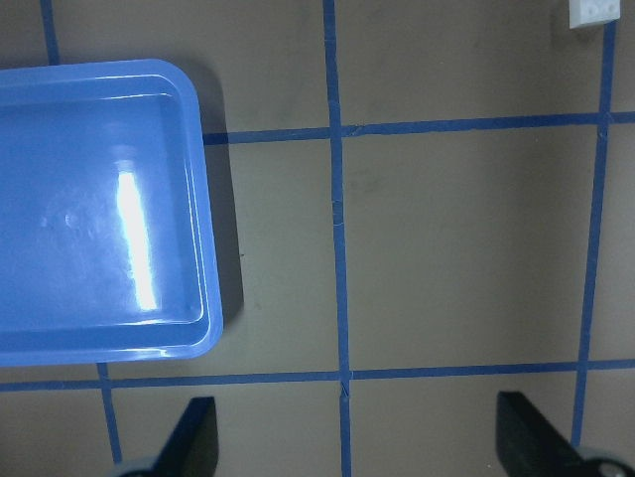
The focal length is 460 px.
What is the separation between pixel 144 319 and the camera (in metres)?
0.455

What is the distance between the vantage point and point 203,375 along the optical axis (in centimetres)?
46.9

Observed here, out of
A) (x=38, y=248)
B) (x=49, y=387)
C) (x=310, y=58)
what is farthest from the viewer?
(x=49, y=387)

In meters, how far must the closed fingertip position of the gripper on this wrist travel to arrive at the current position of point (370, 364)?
0.312

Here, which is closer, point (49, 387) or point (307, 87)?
point (307, 87)

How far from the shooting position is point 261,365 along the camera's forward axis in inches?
18.30

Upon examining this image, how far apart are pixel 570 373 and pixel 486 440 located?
109 millimetres

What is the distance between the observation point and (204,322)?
44.0 centimetres

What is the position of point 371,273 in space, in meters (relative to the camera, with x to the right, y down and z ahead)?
(0.050, 0.034, 0.442)

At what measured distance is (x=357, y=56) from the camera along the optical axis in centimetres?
39.9

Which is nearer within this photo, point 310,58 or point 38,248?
point 310,58

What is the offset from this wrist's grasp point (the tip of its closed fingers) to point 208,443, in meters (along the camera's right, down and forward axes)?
(-0.044, 0.003, -0.024)

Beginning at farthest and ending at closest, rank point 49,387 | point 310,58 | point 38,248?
point 49,387 > point 38,248 > point 310,58

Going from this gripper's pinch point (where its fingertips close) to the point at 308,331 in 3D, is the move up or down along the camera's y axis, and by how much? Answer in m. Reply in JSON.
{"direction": "down", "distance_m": 0.034}

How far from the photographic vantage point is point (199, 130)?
1.266 ft

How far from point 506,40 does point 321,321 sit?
0.302 metres

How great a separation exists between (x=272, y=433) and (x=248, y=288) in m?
0.160

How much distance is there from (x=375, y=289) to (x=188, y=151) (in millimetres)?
213

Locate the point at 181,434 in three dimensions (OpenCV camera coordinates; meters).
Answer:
(-0.036, 0.052, 0.121)

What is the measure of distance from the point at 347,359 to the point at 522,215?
216 millimetres

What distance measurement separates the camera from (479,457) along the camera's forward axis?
48.4cm

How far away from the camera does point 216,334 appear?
1.401 feet

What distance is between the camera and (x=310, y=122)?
0.412 metres

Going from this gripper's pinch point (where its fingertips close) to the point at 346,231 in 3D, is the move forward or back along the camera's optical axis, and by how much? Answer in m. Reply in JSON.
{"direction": "forward", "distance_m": 0.273}

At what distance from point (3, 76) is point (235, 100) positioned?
0.623 ft

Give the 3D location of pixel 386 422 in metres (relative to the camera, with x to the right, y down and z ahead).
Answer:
(0.069, 0.190, 0.477)
